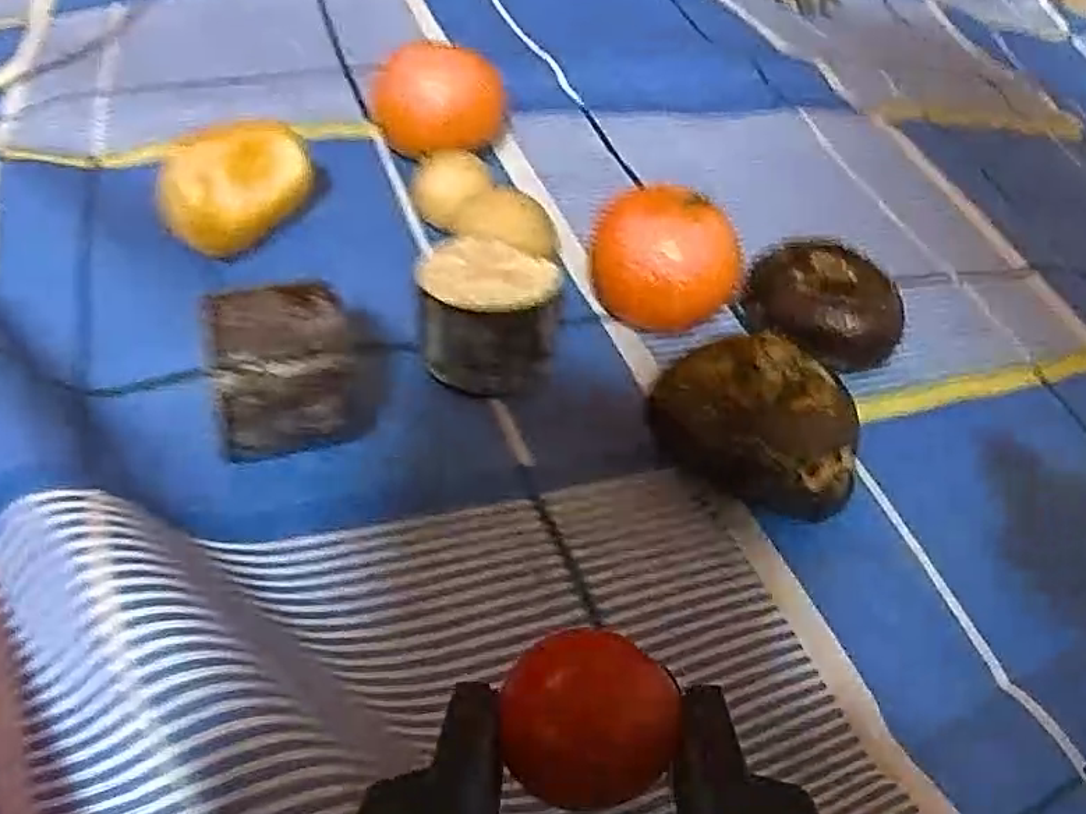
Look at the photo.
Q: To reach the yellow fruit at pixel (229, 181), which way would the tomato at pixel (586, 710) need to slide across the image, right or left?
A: Left
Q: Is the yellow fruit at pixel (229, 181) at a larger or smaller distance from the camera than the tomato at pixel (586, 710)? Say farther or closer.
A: Farther
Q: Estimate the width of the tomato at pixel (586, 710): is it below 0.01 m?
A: No
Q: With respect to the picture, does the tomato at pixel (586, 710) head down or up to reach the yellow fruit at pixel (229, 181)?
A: Up
